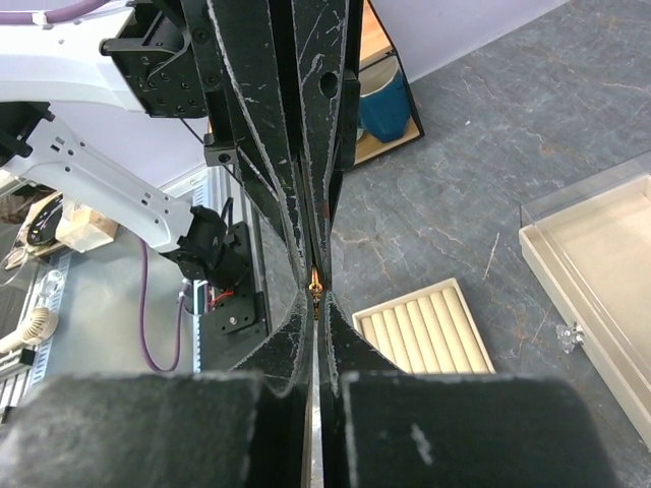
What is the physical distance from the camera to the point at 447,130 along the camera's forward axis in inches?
24.30

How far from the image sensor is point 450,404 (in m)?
0.033

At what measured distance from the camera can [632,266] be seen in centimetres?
38.1

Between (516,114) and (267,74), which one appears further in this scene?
(516,114)

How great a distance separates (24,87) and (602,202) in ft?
1.702

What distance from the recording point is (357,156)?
0.645 meters

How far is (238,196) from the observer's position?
0.742m

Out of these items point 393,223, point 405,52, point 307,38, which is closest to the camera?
point 307,38

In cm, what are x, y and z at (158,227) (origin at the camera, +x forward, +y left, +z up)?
(48.9, 20.4, 2.2)

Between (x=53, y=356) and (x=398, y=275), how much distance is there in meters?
0.675

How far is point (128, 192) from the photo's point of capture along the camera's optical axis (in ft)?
1.511

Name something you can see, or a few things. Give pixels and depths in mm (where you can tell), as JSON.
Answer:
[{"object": "beige slotted tray box", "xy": [427, 329], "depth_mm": 464}, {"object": "clear lid", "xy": [600, 276]}, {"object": "small gold ring", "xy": [316, 286]}]

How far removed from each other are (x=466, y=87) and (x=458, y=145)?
4.82 inches

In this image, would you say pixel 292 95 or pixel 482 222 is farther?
pixel 482 222

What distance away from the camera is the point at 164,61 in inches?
9.77

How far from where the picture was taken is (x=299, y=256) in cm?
15.3

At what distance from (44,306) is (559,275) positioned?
37.26 inches

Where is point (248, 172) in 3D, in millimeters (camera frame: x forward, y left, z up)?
(174, 33, 32)
